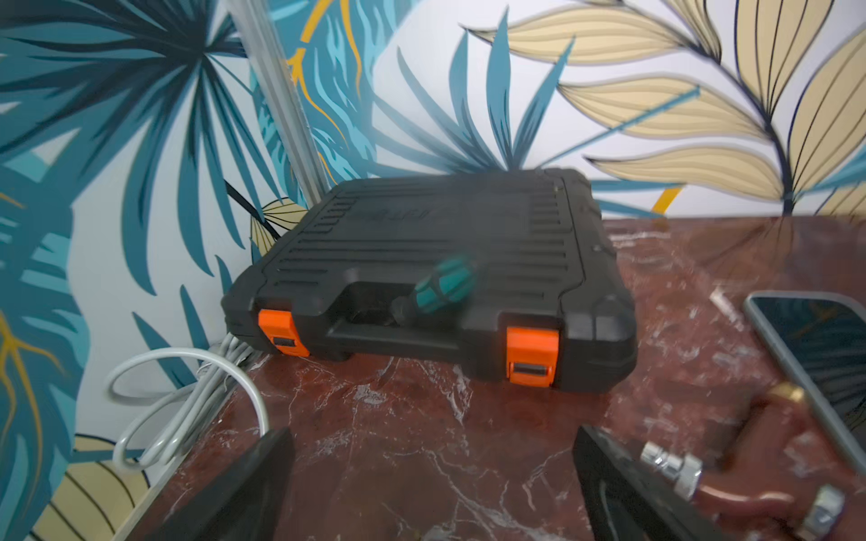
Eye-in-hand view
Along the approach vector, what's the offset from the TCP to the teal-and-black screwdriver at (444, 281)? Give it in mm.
Around 133 mm
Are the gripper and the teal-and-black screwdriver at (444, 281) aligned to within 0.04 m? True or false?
True
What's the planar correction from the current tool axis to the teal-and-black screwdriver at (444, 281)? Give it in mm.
9 mm right, then 20 mm down
